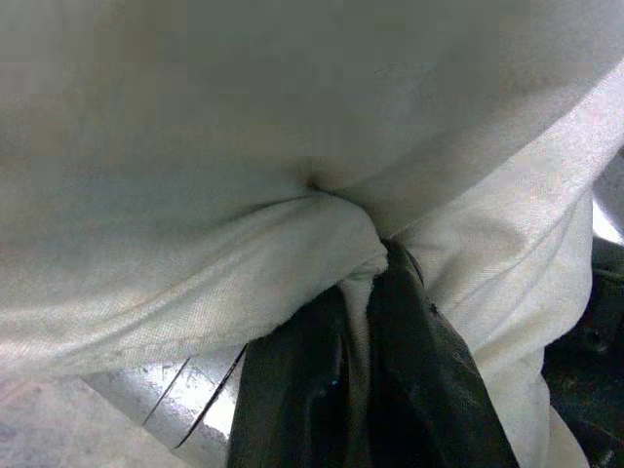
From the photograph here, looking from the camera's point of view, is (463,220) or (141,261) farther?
(463,220)

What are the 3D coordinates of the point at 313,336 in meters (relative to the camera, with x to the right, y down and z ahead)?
(0.000, 0.016, 0.061)

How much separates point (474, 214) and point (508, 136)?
0.69 inches

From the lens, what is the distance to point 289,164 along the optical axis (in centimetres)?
6.9

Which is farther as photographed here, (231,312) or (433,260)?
(433,260)

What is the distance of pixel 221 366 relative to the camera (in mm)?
80

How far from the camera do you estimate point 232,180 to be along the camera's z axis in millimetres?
67

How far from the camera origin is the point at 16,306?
6.2 centimetres

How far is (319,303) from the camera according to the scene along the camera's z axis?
0.211ft

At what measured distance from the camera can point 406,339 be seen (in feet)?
0.205

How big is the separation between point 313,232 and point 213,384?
4.1 centimetres

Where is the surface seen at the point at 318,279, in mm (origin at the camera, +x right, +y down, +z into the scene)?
(1, 8, 65)

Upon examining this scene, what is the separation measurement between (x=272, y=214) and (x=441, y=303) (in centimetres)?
4.4

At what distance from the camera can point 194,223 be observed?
0.065 metres

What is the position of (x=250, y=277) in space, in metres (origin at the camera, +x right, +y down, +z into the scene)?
(-0.010, 0.007, 0.063)

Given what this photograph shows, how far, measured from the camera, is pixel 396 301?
2.62 inches

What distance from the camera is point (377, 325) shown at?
0.065 m

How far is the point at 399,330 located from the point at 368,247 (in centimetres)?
1.6

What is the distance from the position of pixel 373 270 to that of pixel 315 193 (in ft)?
0.058

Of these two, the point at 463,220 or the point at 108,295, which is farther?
the point at 463,220
